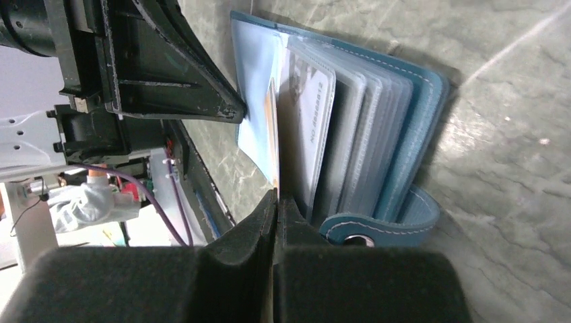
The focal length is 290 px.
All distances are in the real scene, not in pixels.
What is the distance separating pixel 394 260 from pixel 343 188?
0.273ft

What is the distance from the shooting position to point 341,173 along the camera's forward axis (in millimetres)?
113

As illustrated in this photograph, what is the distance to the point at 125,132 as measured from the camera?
0.431 meters

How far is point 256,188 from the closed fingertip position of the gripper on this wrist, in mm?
96

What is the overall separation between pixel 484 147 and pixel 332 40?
0.242 feet

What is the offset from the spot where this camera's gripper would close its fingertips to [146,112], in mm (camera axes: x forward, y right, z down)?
(47, -92, -51)

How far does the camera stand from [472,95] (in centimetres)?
8.9

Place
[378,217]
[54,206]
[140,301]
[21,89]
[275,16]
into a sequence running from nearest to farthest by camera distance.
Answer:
[140,301]
[378,217]
[275,16]
[21,89]
[54,206]

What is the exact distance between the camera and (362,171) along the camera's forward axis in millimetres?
108

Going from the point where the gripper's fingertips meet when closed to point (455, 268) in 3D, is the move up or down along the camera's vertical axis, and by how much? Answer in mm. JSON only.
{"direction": "down", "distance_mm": 20}

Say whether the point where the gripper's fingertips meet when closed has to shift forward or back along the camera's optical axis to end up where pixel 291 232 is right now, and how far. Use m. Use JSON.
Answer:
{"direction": "back", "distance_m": 0.060}

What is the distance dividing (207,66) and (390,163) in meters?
0.138

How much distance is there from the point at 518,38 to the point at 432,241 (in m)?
0.072

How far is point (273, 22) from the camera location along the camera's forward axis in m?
0.163

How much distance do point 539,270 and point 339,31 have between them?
0.367 feet

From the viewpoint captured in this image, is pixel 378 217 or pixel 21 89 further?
pixel 21 89

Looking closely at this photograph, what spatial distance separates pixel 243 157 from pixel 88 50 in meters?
0.131

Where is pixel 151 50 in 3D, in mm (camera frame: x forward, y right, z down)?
(181, -87, -69)

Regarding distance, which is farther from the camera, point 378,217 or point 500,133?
point 378,217

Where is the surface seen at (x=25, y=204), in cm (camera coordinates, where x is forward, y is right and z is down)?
(79.9, -73.4, 12.4)

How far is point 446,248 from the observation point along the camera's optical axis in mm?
106

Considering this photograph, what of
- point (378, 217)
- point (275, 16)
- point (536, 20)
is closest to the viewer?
point (536, 20)

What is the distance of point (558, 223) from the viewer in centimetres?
7.7

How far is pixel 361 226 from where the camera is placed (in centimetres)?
9.3

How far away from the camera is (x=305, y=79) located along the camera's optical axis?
121mm

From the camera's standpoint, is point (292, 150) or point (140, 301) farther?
point (292, 150)

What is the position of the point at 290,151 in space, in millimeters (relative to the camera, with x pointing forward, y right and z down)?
(137, 0, -4)
